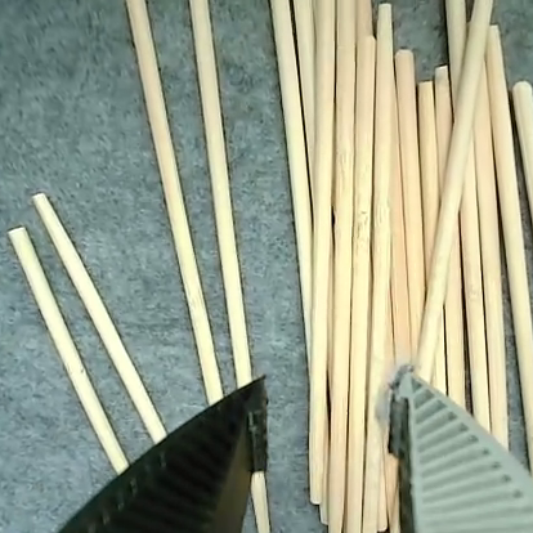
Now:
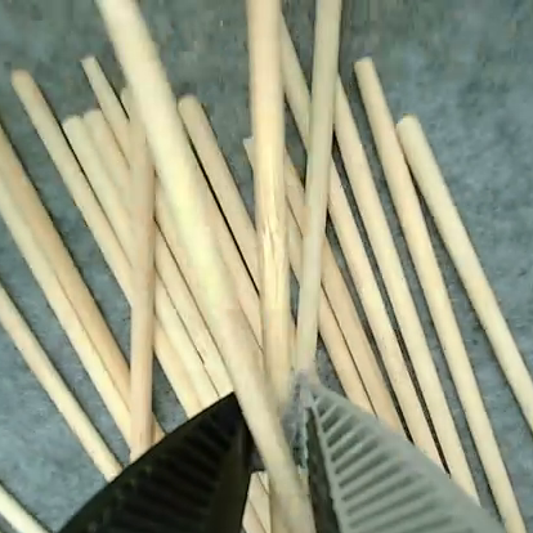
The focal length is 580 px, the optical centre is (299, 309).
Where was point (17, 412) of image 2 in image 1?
[126, 225]
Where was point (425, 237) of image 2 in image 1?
[532, 178]
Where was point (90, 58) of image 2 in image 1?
out of view
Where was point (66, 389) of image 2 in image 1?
[183, 216]
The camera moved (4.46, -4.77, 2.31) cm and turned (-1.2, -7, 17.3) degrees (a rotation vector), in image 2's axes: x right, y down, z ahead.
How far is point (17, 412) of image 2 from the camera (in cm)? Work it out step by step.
Match in image 1: (126, 225)
Lens distortion: small
Without the rotation = (126, 225) rotated by (1.2, 7, -17.3) degrees = (181, 259)
Disparity in x = 181 - 17 = 164 px
Pixels from centre = 181 - 299 = -118 px
Depth = (focal length * move right - pixels from centre * move ahead) / disparity = (580 * 4.46 - (-118) * 2.31) / 164 = (2586.8 - (-272.58)) / 164 = 2859.38 / 164 = 17.4 cm
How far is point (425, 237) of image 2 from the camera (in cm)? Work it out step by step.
Match in image 1: (532, 178)
Lens distortion: small
Without the rotation = (532, 178) rotated by (1.2, 7, -17.3) degrees = (564, 79)
Disparity in y = 79 - 237 = -158 px
Pixels from centre = 79 - 309 = -230 px
Depth = (focal length * move down - pixels from centre * move ahead) / disparity = (580 * (-4.77) - (-230) * 2.31) / (-158) = (-2766.6 - (-531.3)) / (-158) = -2235.3 / (-158) = 14.1 cm
